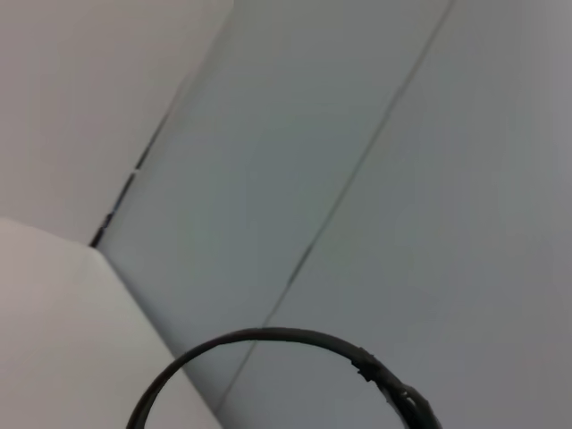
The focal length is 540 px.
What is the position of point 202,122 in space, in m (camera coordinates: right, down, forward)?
(-0.128, -0.133, 0.774)

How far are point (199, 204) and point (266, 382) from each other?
0.270 meters

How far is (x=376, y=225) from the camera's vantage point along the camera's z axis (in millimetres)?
514

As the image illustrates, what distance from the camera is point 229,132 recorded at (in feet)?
2.374

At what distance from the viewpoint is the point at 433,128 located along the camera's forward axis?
50.5 centimetres

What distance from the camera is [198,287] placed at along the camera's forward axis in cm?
66.3

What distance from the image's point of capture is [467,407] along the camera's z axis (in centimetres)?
39.7

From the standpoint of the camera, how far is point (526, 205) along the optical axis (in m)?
0.419

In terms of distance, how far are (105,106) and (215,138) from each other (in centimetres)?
16.8

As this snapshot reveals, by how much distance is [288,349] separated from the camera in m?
0.538

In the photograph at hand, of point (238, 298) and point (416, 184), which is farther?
point (238, 298)

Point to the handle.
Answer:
(268, 339)

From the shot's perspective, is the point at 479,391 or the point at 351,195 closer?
the point at 479,391

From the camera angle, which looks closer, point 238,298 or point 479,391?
point 479,391

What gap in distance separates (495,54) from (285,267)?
0.948 ft

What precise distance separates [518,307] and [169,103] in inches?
23.59

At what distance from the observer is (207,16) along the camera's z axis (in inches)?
31.60

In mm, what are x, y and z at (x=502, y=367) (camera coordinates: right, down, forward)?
(150, 108, 389)
